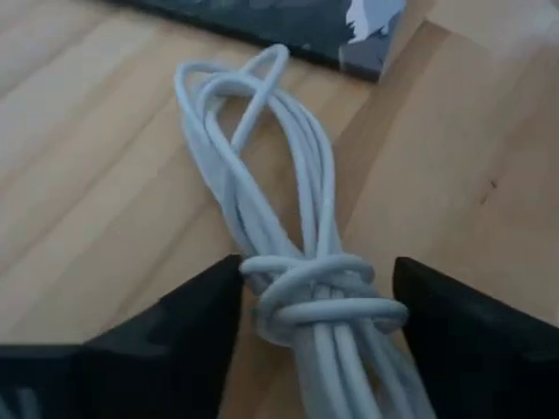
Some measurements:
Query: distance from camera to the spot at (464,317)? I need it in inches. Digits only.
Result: 2.8
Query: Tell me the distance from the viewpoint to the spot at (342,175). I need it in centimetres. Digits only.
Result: 11.5
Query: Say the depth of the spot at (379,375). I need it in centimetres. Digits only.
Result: 8.6
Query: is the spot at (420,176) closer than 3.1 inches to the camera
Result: No
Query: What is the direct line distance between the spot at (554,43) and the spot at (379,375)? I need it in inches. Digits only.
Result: 5.9
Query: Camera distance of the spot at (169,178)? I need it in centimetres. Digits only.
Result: 11.5
